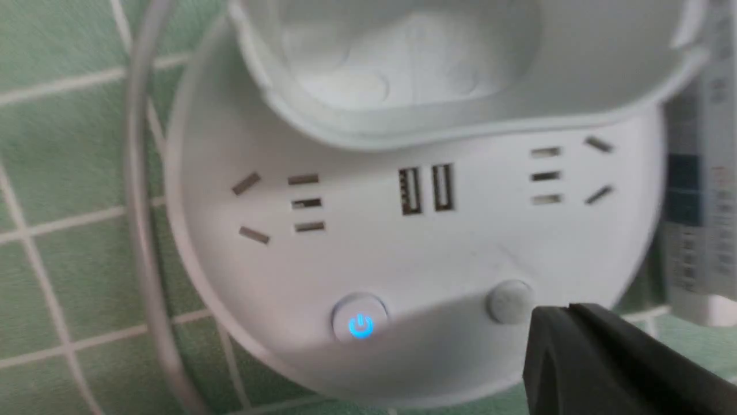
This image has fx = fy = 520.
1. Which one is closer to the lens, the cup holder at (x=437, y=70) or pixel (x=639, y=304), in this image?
cup holder at (x=437, y=70)
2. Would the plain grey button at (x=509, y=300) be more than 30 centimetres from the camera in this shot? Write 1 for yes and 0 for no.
0
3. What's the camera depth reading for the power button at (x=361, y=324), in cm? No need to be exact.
14
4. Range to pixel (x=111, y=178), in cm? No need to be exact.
15
